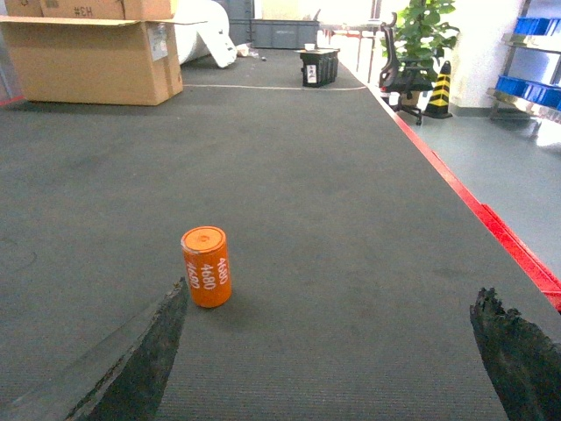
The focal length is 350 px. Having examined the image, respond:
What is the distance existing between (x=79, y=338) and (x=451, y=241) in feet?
1.59

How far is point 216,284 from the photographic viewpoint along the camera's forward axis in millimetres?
374

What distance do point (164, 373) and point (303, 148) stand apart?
31.39 inches

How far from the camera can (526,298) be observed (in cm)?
41.6

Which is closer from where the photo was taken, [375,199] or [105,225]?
[105,225]

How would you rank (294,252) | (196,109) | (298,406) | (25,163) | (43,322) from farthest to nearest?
(196,109)
(25,163)
(294,252)
(43,322)
(298,406)

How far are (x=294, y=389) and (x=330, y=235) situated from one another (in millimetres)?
251

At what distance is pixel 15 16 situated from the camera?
1.08 metres

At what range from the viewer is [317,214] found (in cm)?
57.4

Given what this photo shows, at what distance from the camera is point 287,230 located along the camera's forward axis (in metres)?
0.53

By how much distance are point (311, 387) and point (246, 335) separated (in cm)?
8.3

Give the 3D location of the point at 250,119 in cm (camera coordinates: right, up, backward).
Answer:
(-10.9, 29.3, -104.4)

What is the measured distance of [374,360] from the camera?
33.8 cm

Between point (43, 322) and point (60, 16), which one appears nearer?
point (43, 322)

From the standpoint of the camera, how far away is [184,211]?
1.878 feet

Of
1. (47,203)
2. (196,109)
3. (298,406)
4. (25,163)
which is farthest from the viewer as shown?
(196,109)

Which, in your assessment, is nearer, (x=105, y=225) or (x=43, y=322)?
(x=43, y=322)

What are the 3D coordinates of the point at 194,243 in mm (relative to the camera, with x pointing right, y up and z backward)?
(-94, -25, -357)

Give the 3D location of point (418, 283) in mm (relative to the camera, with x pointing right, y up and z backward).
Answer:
(162, -80, -433)

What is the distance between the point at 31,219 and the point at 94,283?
217mm

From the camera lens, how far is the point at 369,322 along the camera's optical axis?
37.8 cm

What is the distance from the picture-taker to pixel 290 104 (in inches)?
47.87

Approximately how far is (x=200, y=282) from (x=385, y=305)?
20.7cm
